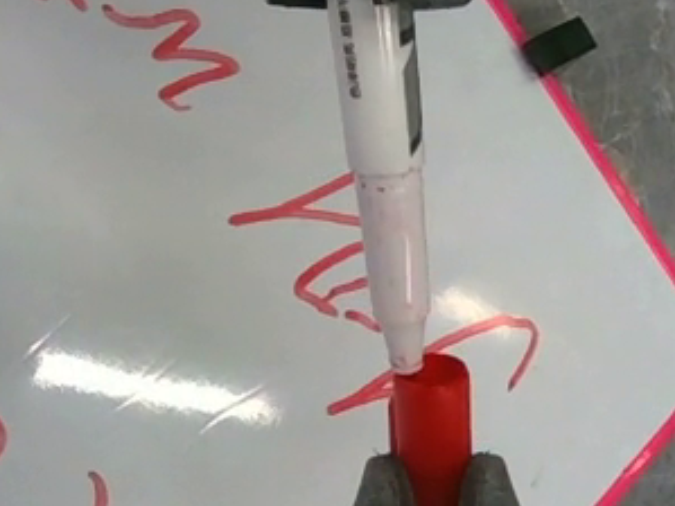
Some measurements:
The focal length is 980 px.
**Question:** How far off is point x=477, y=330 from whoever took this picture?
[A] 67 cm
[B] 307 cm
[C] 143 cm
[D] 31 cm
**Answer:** D

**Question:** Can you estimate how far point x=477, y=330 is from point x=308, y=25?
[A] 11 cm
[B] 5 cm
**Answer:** A

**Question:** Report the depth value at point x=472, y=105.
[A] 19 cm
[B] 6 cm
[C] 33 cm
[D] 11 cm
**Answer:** C

